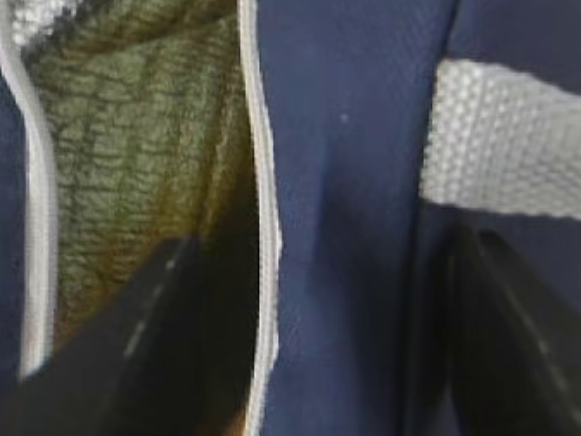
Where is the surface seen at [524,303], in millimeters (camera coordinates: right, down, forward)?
(26, 10, 96)

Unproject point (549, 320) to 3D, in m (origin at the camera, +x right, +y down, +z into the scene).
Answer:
(0.028, 0.011, 0.093)

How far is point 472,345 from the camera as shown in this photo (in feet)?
0.35

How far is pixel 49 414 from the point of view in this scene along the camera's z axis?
7.9 cm

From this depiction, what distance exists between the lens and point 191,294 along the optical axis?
10.9cm

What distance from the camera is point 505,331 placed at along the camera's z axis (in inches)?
3.68

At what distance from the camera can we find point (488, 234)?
4.57 inches

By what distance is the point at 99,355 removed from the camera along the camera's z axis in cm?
8.9

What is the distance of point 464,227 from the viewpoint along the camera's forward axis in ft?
0.38

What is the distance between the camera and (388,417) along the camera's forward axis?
0.371 feet

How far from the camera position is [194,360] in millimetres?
114

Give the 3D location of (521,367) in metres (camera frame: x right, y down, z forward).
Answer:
(0.024, 0.015, 0.088)
